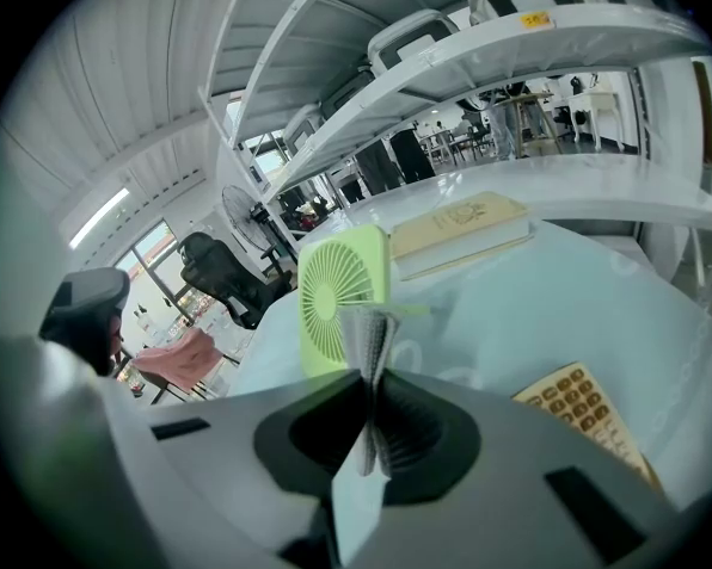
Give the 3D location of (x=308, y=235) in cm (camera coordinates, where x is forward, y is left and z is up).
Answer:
(119.7, 32.7, 33.5)

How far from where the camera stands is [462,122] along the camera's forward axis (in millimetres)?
2280

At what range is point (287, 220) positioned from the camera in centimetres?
383.6

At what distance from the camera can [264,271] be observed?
359.2 centimetres

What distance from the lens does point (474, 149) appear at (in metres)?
2.544

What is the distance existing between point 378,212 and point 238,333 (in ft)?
9.302

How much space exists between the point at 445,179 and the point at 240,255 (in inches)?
148.51

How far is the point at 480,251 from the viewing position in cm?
22.2

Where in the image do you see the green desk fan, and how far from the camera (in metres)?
(337, 296), 0.158 metres

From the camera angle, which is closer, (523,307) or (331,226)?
(523,307)

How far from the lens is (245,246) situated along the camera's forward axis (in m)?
3.428

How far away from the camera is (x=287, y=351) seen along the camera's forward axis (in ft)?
0.965

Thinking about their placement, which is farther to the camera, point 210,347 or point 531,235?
point 210,347

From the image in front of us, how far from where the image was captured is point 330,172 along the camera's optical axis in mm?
1298

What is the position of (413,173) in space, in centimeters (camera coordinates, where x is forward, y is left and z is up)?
(194.4, -70.7, 139.3)

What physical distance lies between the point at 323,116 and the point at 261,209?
3.949 ft

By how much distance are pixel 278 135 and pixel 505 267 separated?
19.169 feet

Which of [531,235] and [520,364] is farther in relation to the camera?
[531,235]
